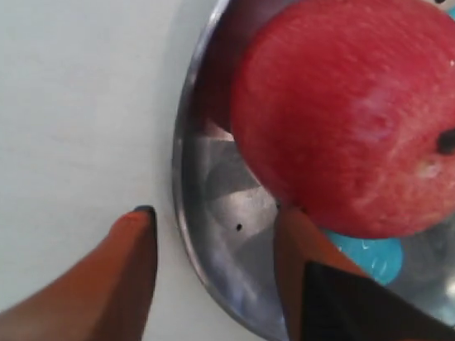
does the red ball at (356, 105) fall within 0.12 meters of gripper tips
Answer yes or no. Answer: yes
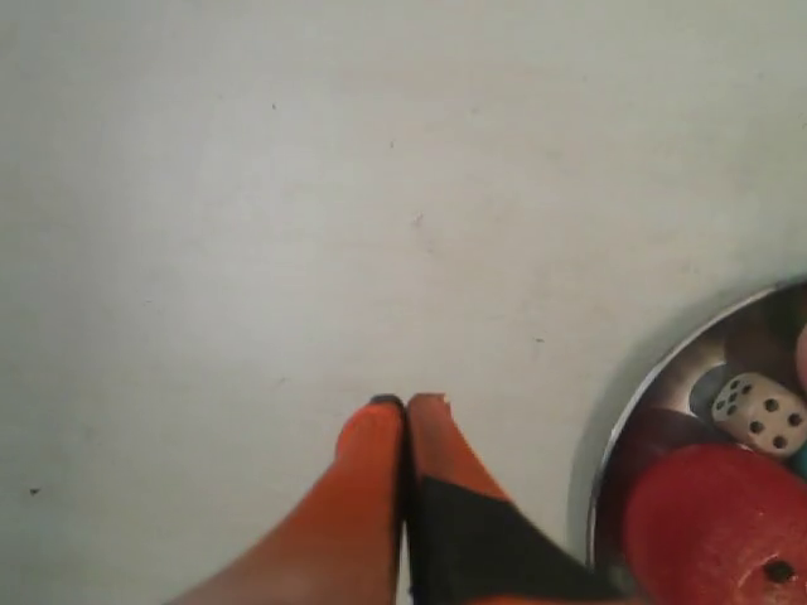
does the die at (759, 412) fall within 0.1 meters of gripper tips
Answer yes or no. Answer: no
